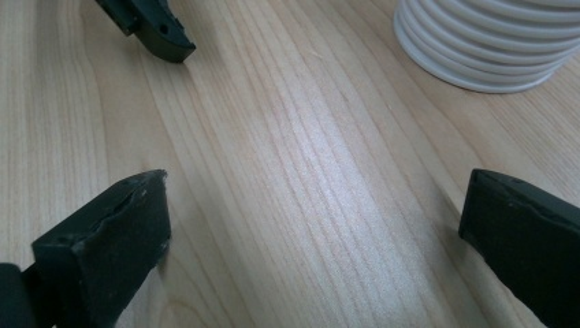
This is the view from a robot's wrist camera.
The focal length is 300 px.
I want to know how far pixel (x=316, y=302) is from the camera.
About 8.6 cm from the camera.
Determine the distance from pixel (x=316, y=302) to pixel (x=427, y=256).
Around 3.7 cm.
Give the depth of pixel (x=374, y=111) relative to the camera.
I'd say 11.7 cm.
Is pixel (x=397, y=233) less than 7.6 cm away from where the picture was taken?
no
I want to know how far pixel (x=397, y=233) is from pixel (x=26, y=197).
12.5 cm
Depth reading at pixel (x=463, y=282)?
Close to 8.8 cm.
